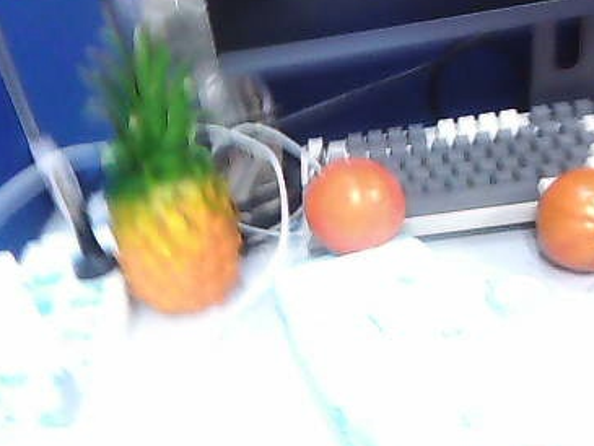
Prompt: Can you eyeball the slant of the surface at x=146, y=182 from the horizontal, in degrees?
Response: 58

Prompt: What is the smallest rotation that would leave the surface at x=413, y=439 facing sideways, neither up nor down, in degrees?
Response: 52

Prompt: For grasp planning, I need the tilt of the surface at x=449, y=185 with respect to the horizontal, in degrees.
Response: 10

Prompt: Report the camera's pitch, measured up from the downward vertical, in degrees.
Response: 59

